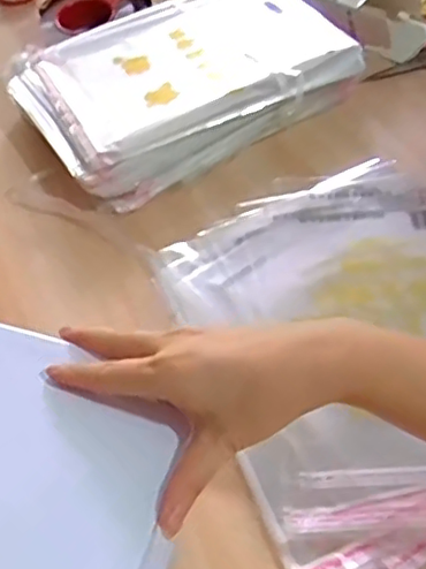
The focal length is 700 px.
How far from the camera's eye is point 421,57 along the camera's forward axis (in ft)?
2.80

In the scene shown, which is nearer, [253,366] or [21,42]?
[253,366]

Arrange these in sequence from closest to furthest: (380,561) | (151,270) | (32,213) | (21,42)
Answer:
(380,561) → (151,270) → (32,213) → (21,42)

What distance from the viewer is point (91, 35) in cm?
89.9

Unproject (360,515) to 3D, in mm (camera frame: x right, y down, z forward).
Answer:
(106, 164, 509)

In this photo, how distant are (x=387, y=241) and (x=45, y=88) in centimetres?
43.4

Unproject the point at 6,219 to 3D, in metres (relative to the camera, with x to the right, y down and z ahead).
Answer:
(-0.218, -0.070, 0.746)

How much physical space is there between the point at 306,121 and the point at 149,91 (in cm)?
18.5

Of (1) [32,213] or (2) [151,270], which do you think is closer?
(2) [151,270]

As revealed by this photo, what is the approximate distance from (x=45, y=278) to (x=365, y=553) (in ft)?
1.26

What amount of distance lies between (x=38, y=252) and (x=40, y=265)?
0.059 ft

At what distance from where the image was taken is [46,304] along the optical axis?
67.1 centimetres

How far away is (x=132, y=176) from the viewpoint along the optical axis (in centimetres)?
72.2

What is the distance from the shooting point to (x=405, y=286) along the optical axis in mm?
633

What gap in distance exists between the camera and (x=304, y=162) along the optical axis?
765 millimetres

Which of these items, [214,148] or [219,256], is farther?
[214,148]

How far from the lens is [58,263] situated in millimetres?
699

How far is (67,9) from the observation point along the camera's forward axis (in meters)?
0.94

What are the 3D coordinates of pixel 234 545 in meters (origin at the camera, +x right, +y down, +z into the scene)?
(0.016, 0.182, 0.510)

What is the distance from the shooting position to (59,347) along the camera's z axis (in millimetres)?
449

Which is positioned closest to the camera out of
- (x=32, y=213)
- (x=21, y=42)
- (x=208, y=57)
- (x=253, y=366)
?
(x=253, y=366)

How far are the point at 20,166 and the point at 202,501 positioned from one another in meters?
0.45

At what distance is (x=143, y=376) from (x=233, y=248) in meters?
0.31
